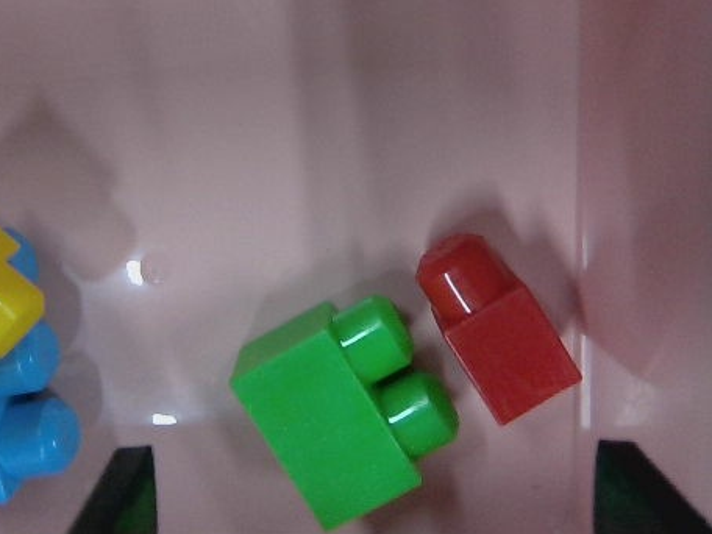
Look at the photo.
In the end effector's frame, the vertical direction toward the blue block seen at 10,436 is down.
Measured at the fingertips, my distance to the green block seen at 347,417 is 0.075 m.
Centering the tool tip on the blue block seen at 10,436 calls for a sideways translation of 0.116 m to the left.
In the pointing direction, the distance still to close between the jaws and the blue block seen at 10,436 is 0.081 m.
